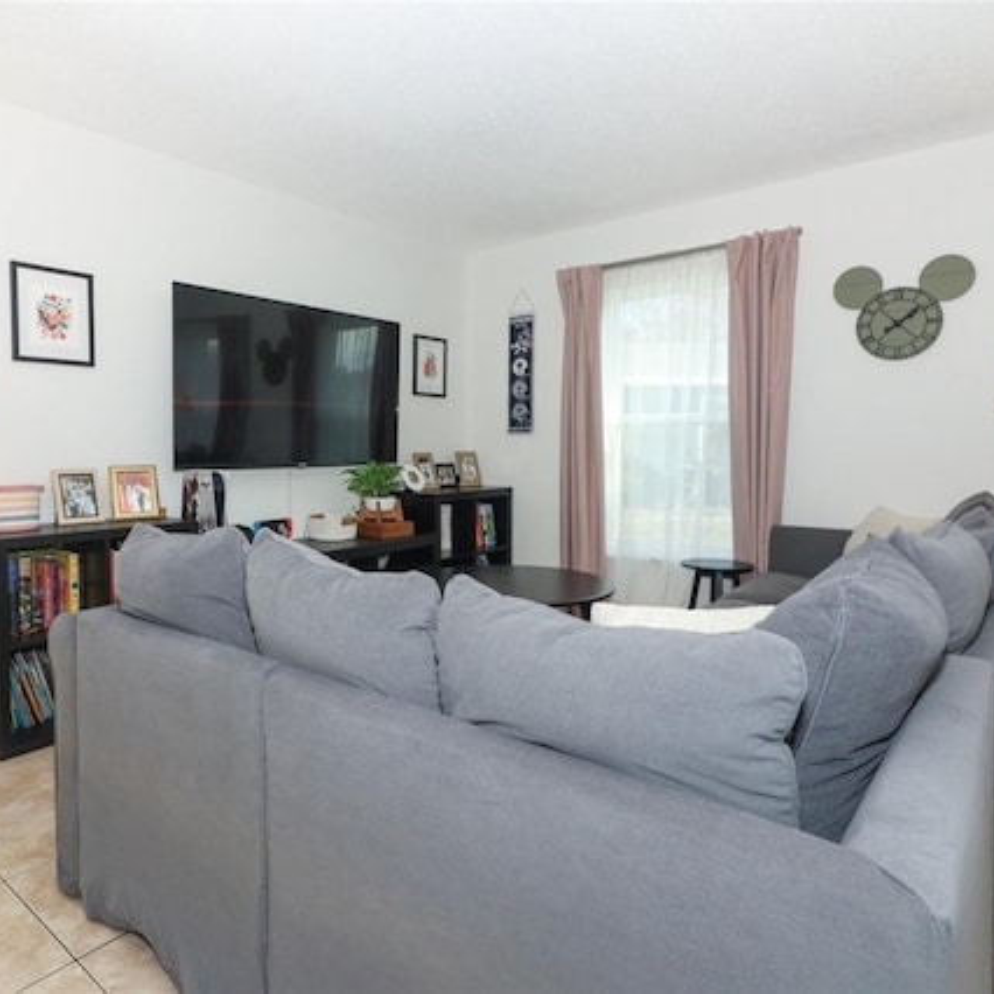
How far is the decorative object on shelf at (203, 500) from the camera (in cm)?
341.2
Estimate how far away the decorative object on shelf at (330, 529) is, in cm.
384.8
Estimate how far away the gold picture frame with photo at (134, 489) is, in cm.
323.6
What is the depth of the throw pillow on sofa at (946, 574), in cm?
143.9
